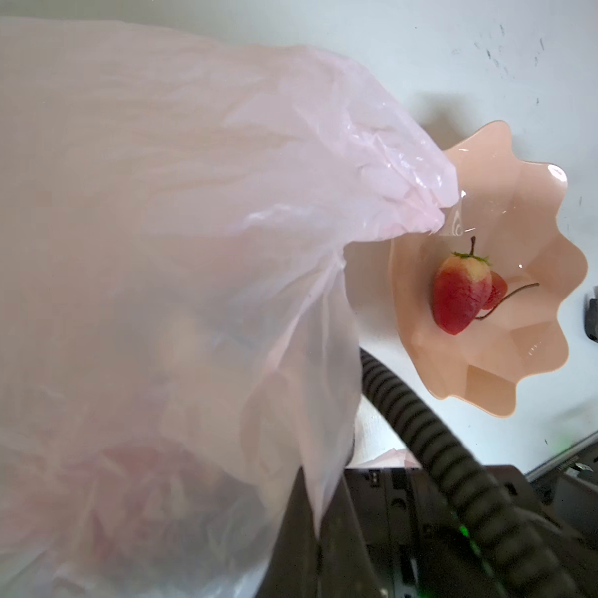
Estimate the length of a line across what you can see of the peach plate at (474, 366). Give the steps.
Physical size ≈ 23.1 cm
Edges: (458, 396), (512, 152)
Apparent size = sqrt((512 - 458)^2 + (396 - 152)^2) = 250 px
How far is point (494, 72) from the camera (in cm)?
38.4
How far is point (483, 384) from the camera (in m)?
0.336
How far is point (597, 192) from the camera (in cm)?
47.1
